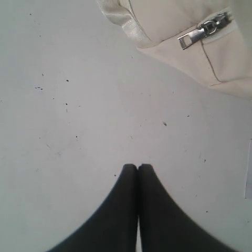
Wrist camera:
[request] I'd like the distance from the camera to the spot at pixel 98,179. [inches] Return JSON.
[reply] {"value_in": 12.4}
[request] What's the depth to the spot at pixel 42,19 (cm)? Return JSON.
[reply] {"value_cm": 28.2}
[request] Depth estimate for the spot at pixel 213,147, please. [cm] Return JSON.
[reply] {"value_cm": 28.5}
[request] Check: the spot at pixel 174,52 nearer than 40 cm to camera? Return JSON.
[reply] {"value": true}
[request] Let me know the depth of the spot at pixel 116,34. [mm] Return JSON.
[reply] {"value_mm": 274}
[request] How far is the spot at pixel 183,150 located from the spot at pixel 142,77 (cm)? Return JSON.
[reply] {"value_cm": 9.3}
